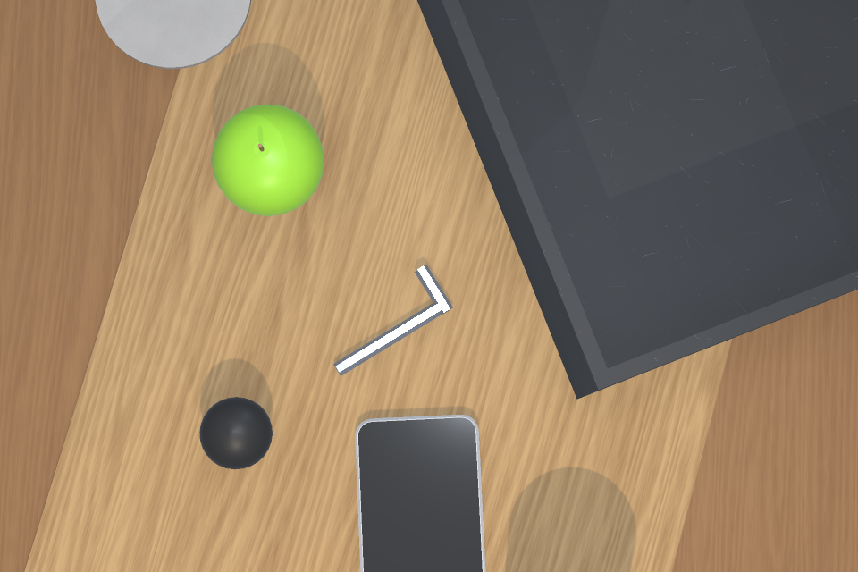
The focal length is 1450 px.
- how far between the ball at x=236, y=433 and the surface at x=377, y=530
a) 10.5 centimeters b) 18.3 centimeters c) 6.0 centimeters
- a
- From where this photo was taken, how far away is the hex key at x=402, y=327?
a) 88.3 centimeters b) 420.6 centimeters c) 192.7 centimeters d) 918.3 centimeters
- a
- What's the as-the-crow-flies distance from the hex key at x=402, y=327 to the surface at x=776, y=372?
a) 46.5 centimeters b) 23.0 centimeters
- b
- What is the direct line distance between the surface at x=116, y=182 and the surface at x=841, y=459?
a) 47.6 centimeters b) 25.3 centimeters
- a
- Judging from the image, how far is the surface at x=534, y=209 from the surface at x=403, y=493?
a) 20.3 centimeters b) 9.2 centimeters
- a
